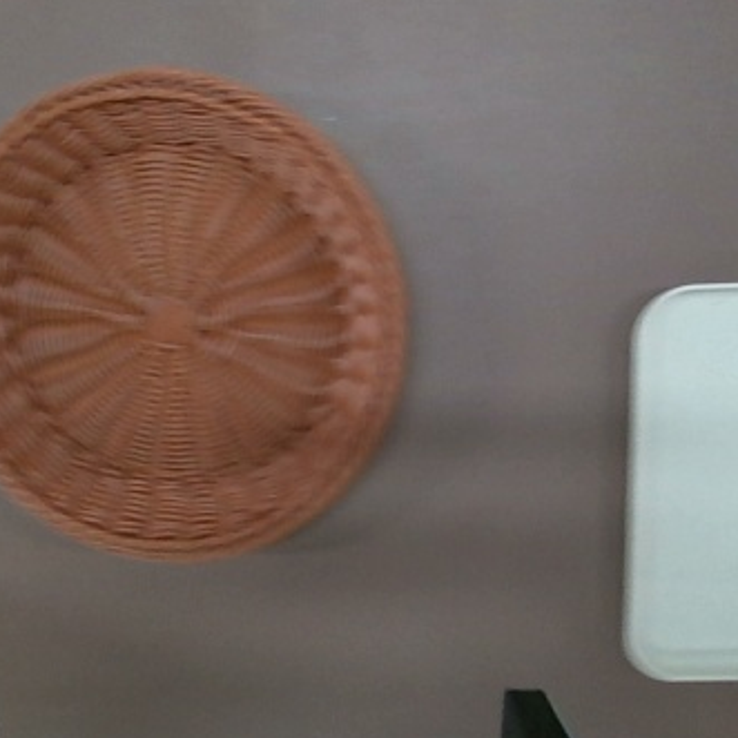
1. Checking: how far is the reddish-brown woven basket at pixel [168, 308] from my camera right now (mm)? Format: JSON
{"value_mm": 554}
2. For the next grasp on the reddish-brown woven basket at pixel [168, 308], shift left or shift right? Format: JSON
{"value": "left"}
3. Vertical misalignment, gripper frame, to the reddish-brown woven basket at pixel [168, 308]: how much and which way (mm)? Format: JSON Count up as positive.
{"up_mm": 60}
